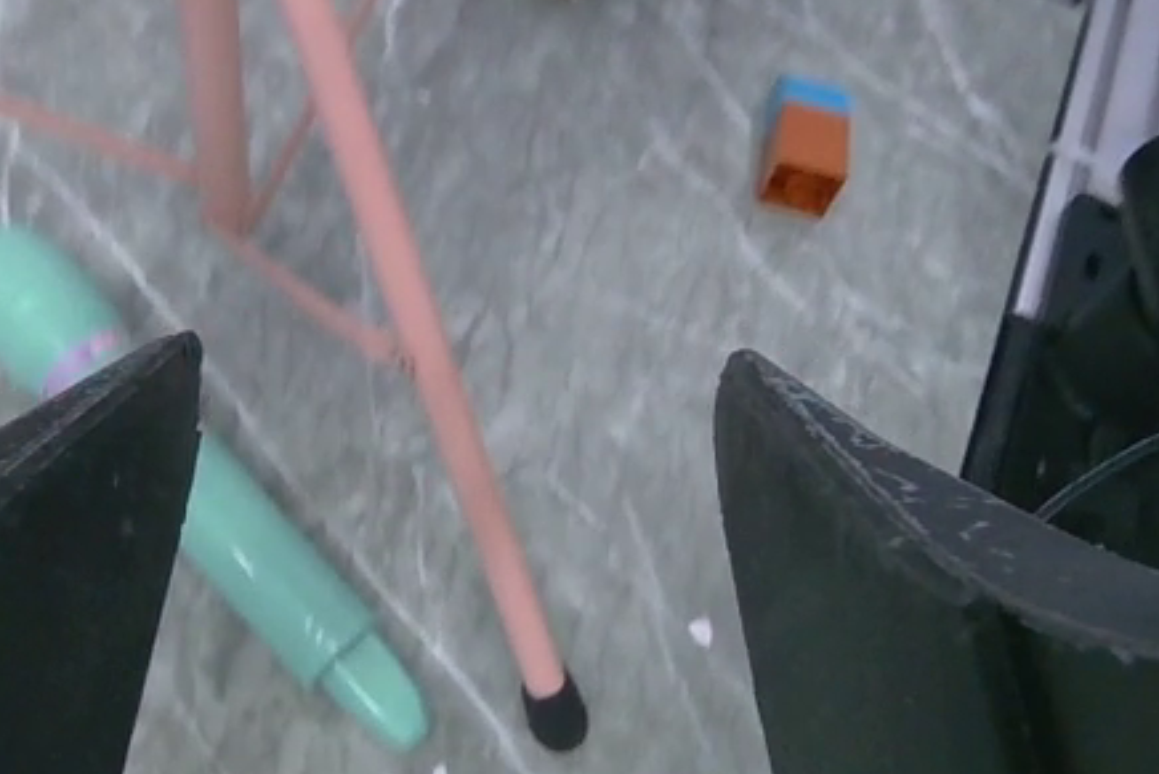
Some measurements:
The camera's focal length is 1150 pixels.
Mirror the photo across its vertical centre line. From the orange-and-blue block near (806, 115), which way is the mint-green tube near (46, 323) now, right or left?
right
A person facing the same way as the camera: which side of the mint-green tube near (46, 323) is the orange-and-blue block near (806, 115) on for them, right or left?
right
Trimming the image from the bottom edge upward, which of the orange-and-blue block near (806, 115) or the mint-green tube near (46, 323) stays visible longer?
the orange-and-blue block
